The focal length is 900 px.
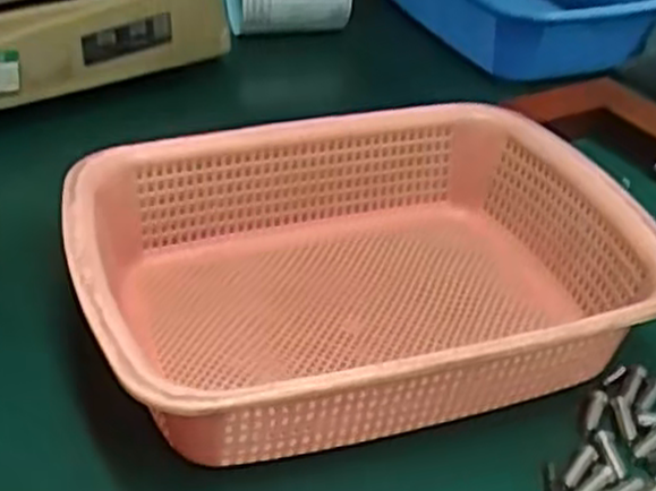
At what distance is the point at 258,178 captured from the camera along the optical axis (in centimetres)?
55.1

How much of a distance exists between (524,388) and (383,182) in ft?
0.615

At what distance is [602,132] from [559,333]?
0.374 meters

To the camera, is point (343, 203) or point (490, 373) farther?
point (343, 203)

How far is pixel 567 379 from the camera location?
18.57 inches

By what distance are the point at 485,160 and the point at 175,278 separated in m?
0.216

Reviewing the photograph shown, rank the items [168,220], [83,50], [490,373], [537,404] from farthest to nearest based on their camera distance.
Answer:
[83,50] → [168,220] → [537,404] → [490,373]

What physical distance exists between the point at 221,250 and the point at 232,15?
14.76 inches

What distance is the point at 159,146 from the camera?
0.521m

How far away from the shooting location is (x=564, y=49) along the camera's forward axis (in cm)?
80.7

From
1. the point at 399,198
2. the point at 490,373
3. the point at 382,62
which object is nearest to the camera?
the point at 490,373

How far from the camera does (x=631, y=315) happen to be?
0.427 meters

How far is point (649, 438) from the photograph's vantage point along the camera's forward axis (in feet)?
1.517

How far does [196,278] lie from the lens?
549 millimetres

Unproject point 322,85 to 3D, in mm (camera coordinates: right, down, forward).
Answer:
(-7, -164, 928)

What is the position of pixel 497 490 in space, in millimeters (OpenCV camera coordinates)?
(81, 117, 427)

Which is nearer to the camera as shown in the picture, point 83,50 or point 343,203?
point 343,203

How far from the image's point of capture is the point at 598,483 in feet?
1.415

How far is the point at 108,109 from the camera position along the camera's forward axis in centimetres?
70.6

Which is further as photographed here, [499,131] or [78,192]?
[499,131]

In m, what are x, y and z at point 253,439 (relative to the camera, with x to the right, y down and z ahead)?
(-0.034, 0.088, 0.400)

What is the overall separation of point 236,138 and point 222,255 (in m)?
0.072

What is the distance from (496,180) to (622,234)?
111 mm
